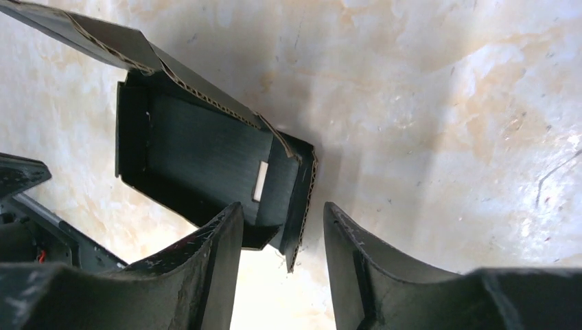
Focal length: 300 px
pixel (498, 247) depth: 0.143 m
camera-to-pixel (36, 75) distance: 0.340 m
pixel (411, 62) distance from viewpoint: 0.148 m
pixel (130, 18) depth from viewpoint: 0.246 m
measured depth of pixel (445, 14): 0.138 m
